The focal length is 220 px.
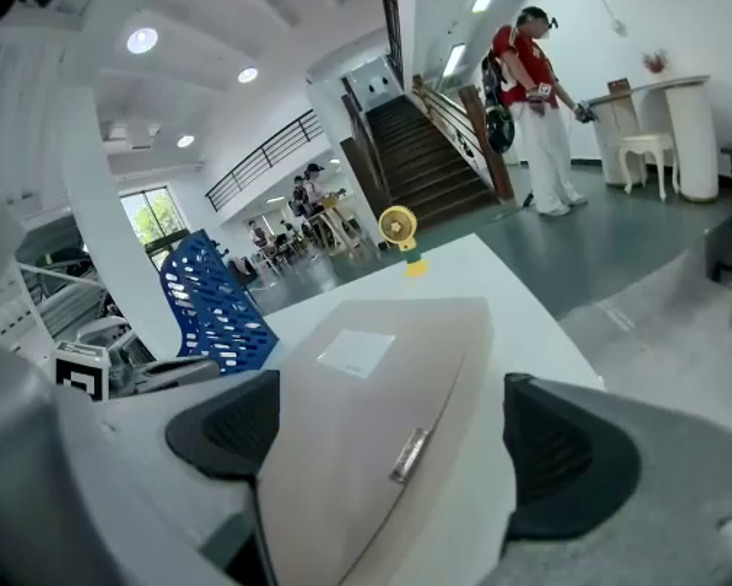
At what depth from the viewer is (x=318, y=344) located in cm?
29.8

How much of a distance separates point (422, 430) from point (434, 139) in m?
3.979

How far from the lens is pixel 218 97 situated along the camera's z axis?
472.5 centimetres

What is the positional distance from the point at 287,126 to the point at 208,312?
7229 mm

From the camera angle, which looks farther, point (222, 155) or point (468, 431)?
point (222, 155)

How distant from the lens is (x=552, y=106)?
80.2 cm

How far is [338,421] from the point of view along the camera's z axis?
0.572ft

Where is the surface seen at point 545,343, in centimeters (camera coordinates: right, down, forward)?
(18.7, 5.8, 18.7)

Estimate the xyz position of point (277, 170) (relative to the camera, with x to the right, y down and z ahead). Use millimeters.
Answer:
(-2796, -3677, 5912)

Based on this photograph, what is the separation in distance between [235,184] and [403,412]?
27.708 ft

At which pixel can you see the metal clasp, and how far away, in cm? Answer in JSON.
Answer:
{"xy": [413, 453], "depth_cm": 12.3}

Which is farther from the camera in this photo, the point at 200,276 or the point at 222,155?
the point at 222,155

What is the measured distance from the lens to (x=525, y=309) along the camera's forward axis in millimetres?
237

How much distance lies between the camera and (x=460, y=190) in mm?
2336

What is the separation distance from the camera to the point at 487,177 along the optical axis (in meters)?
2.154

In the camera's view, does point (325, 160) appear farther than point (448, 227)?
Yes

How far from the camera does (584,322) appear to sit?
0.597m

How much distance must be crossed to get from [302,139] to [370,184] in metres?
5.014
